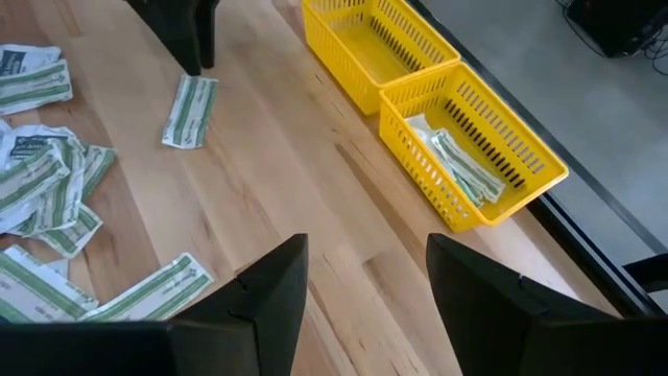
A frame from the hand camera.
With the camera turning leftward, would whatever is at the centre of the current view leave the shot earlier or later than the strip?
=> Earlier
To make more packing room between the gripper and the strip, which direction should the strip be pushed, as seen from the camera, right or left?
=> Left
